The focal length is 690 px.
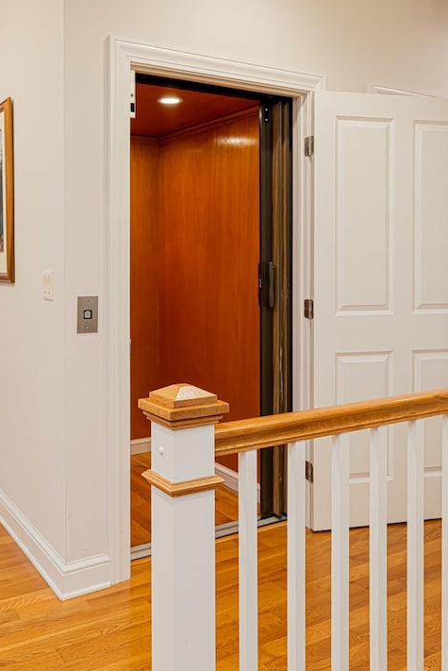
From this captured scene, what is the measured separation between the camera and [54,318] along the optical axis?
2.59m

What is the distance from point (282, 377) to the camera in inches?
126

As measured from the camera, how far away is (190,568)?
1.33m

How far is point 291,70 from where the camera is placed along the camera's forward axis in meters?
2.89

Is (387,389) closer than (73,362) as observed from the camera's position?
No

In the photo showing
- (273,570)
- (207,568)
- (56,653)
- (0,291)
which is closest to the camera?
(207,568)

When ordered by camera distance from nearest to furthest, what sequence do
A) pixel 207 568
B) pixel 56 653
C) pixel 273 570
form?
pixel 207 568 → pixel 56 653 → pixel 273 570

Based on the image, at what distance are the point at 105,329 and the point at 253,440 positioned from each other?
129 centimetres

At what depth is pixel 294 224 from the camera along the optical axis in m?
3.08

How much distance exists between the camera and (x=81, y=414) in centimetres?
257

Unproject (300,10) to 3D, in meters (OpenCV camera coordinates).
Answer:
(0.33, -1.41, 2.91)

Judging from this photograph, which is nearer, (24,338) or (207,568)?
(207,568)

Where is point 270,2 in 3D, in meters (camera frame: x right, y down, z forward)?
(0.19, -1.41, 2.83)

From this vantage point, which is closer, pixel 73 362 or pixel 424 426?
pixel 73 362

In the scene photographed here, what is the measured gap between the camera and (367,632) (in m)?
2.26

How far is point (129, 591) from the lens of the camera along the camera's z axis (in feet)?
8.52

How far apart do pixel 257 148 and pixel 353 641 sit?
2430mm

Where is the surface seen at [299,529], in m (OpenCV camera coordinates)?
(0.16, 0.42, 1.49)

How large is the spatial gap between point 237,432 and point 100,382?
129 cm

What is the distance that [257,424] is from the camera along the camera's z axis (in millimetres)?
1418

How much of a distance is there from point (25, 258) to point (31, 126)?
1.75ft

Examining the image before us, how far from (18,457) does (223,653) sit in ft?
4.43

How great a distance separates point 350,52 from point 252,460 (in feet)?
7.60
